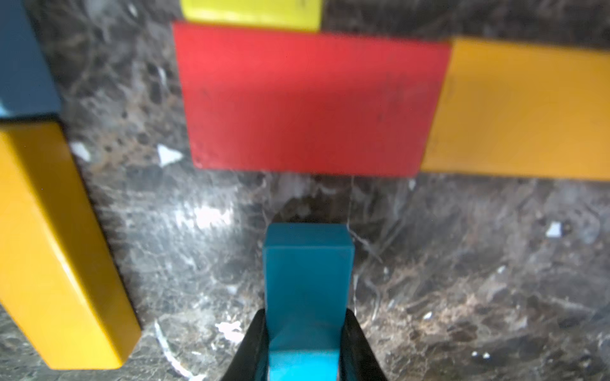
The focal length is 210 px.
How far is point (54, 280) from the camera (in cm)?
6.9
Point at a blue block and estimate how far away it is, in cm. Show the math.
Location: (308, 251)
Endpoints: (266, 302), (347, 302)
Apparent span = 347 - 266 = 81 px
Real span ≈ 2.9 cm
Depth = focal length * real span / apparent span = 210 * 2.9 / 81 = 7.5 cm
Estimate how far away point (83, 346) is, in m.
0.083
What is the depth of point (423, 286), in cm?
9.8
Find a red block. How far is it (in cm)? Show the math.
Location: (297, 102)
Endpoints: (183, 95), (433, 113)
Apparent span = sqrt((433 - 183)^2 + (113 - 95)^2) = 251 px
Real span ≈ 6.1 cm
Depth = focal length * real span / apparent span = 210 * 6.1 / 251 = 5.1 cm
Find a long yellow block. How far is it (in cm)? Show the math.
Location: (297, 15)
Endpoints: (184, 15), (321, 15)
Apparent span = 321 - 184 = 137 px
Real span ≈ 2.9 cm
Depth = focal length * real span / apparent span = 210 * 2.9 / 137 = 4.4 cm
